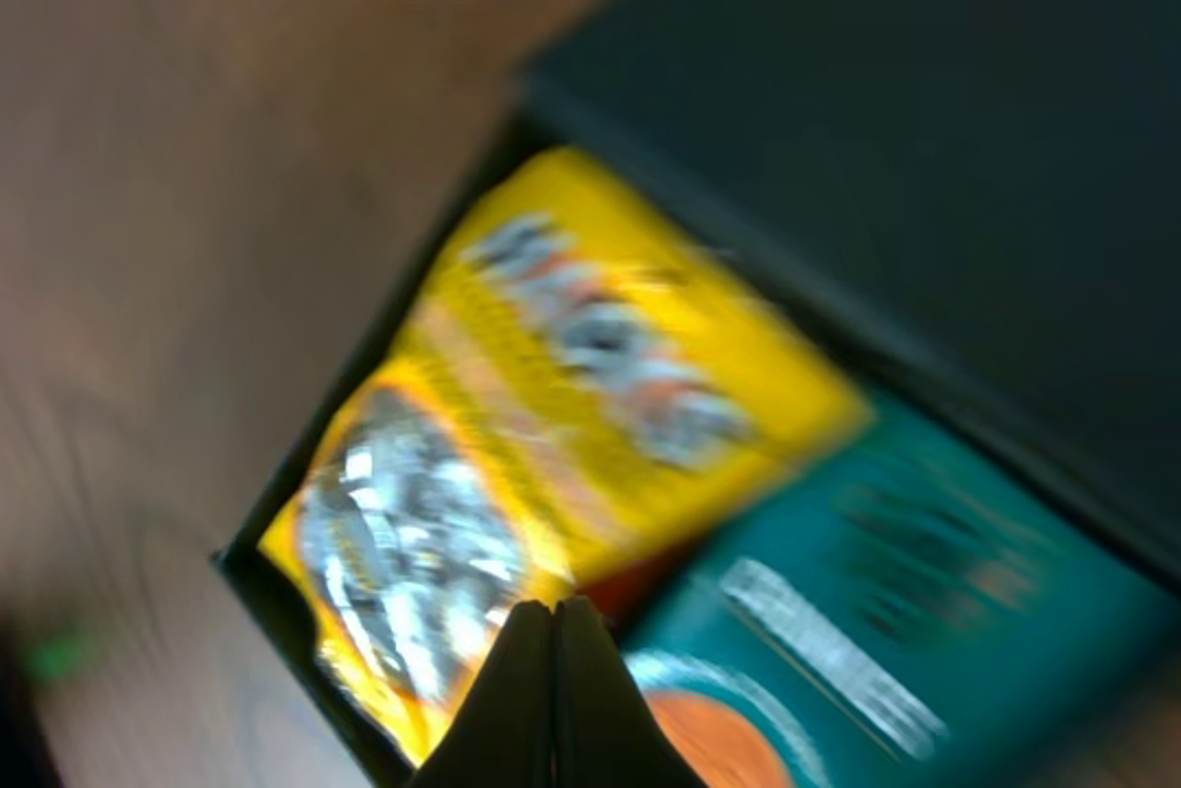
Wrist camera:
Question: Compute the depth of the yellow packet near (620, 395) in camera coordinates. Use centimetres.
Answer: About 17.3cm from the camera.

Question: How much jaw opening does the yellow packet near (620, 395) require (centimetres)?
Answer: It's about 9.1cm across.

